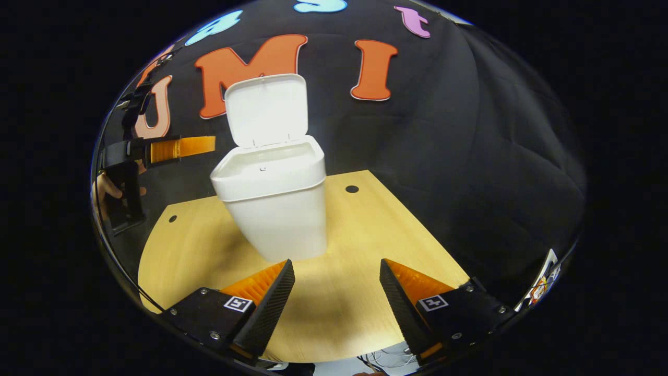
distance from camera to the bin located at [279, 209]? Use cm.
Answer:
Around 26.4 cm
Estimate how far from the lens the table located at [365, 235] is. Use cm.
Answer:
Around 43.9 cm
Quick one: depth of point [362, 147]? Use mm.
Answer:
Around 656 mm
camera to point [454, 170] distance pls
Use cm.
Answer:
Around 57.5 cm
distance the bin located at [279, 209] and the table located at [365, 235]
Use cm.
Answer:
Around 26.6 cm
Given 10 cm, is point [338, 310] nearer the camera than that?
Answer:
Nope
